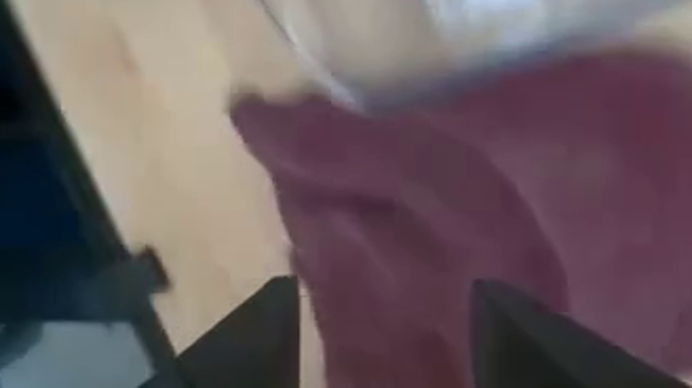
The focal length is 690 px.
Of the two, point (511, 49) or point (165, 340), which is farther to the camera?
point (165, 340)

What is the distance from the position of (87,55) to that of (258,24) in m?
0.100

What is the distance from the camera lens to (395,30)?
0.943 ft

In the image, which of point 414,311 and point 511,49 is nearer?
point 511,49

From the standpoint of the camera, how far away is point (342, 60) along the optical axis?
11.75 inches

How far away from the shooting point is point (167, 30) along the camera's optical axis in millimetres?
325

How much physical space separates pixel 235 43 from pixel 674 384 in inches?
10.72

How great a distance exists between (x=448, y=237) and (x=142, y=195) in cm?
16.6

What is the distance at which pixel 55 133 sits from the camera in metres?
0.365

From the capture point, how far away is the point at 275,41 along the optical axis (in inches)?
12.10

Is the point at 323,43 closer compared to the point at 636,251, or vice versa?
the point at 636,251

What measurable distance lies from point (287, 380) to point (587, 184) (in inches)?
7.32

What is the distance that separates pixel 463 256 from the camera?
28.4cm

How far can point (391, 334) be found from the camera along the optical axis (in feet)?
1.049

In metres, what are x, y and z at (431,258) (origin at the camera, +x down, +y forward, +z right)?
(0.028, 0.295, 0.036)

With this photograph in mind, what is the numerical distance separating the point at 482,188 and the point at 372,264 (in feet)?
0.229

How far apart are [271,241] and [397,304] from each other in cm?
7.0

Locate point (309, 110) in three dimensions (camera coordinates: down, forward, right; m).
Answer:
(-0.038, 0.309, -0.017)

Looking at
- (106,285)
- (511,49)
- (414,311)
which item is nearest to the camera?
(511,49)

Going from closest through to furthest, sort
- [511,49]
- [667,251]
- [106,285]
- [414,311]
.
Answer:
[667,251]
[511,49]
[414,311]
[106,285]

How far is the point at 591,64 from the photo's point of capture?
0.262 m

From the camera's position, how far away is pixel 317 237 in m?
0.322

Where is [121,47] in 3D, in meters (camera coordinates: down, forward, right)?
(-0.073, 0.337, -0.112)
